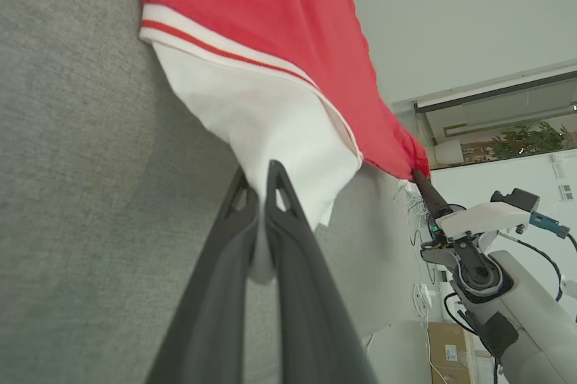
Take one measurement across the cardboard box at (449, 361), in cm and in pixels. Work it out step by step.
True span ≈ 23.6 cm
Endpoints: (432, 363), (468, 359)
Span in pixels = √((468 - 432)² + (363 - 359)²) = 36 px
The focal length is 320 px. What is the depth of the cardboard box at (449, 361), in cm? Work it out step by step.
Distance from the camera = focal length × true span / span in pixels = 320 × 23.6 / 36 = 209.8 cm
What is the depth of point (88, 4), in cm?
12.1
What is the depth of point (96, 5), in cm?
12.4
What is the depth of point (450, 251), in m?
0.369
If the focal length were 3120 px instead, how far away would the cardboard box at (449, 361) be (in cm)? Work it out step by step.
Distance from the camera = focal length × true span / span in pixels = 3120 × 23.6 / 36 = 2045.3 cm
